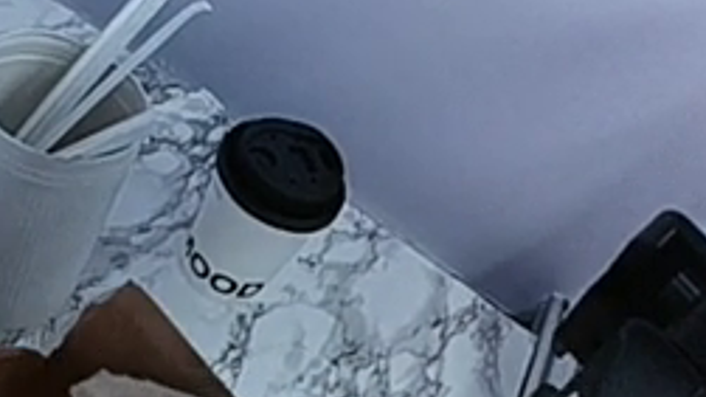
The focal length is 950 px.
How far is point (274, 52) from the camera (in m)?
0.81
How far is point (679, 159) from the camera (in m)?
0.75
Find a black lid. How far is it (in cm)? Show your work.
Position in the image: (279, 167)
Opposite edges: (220, 175), (344, 175)
Span in the image = 344 − 220 = 124 px
Actual span ≈ 8.1 cm
Depth = focal length × actual span / span in the image = 950 × 8.1 / 124 = 62.1 cm
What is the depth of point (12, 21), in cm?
71.8
